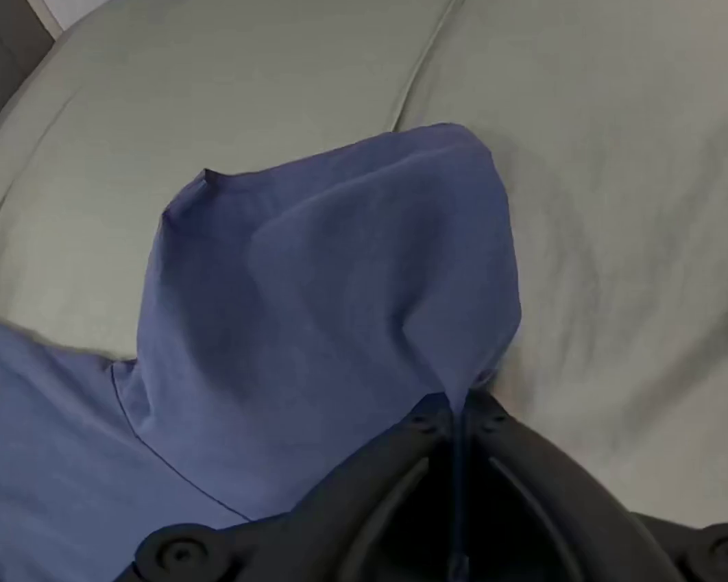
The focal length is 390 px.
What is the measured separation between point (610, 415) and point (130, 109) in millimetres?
417

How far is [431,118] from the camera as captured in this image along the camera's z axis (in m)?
0.19

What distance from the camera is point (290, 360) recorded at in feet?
0.53

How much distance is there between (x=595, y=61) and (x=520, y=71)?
0.165ft

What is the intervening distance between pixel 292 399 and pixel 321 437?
0.02 m

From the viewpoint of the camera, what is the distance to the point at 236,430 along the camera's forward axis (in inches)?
6.16

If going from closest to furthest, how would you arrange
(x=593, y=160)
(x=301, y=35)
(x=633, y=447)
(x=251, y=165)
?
(x=633, y=447), (x=593, y=160), (x=251, y=165), (x=301, y=35)

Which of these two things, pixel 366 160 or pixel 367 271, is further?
pixel 366 160

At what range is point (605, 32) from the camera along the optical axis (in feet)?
0.60

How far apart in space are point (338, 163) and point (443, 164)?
0.06 metres

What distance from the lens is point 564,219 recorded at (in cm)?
14.8

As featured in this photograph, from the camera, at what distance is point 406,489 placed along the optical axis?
0.07 metres

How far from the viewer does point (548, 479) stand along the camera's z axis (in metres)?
0.07

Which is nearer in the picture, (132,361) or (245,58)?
(132,361)

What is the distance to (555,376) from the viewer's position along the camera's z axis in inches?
5.05

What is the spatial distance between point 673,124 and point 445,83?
13.2cm

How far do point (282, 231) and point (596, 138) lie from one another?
15.9 cm

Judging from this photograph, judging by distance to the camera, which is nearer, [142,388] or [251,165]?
[142,388]

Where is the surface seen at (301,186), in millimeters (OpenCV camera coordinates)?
(-32, -50, 187)

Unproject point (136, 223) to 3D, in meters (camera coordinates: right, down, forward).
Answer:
(-0.151, -0.038, 0.229)

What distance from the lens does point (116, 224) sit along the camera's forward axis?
0.24 meters

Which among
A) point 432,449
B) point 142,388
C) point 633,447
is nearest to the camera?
point 432,449

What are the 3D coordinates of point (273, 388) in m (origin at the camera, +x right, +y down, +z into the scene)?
(-0.039, 0.041, 0.160)
